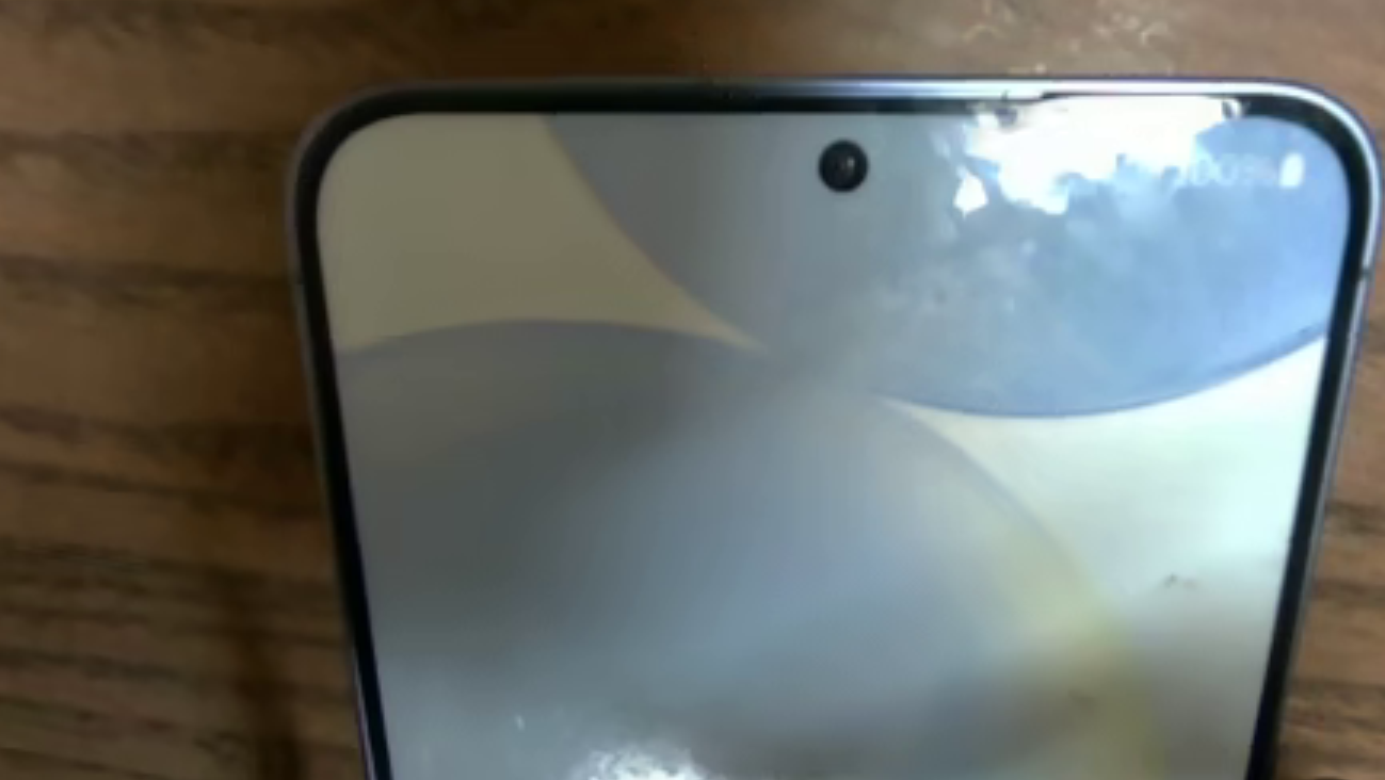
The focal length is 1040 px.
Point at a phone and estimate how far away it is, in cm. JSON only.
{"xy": [830, 372], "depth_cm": 7.9}
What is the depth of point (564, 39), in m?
0.076
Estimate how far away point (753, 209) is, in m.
0.076
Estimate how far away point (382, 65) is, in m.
0.076
